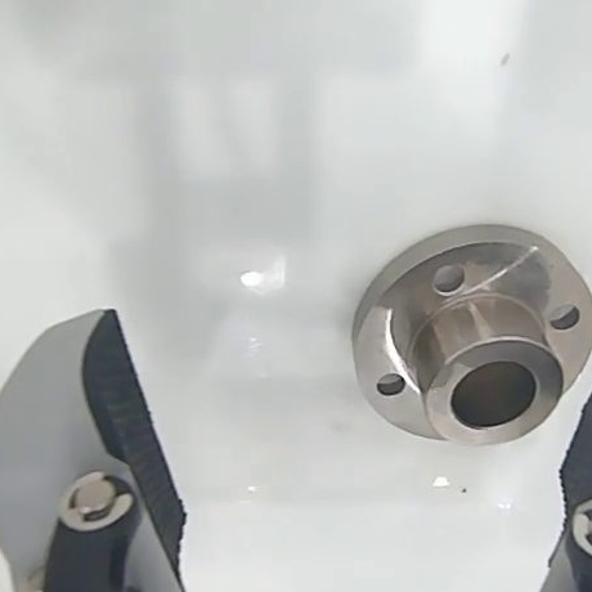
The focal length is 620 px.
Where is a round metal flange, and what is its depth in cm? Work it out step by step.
Pixel: (474, 331)
Edges: (474, 227), (474, 444)
Size in the image = 444 - 227 = 217 px
Real size: about 5.0 cm
Distance = focal length * real size / size in the image = 620 * 5.0 / 217 = 14.3 cm
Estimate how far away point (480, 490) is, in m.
0.182
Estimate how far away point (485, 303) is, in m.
0.135
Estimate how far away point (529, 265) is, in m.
0.134
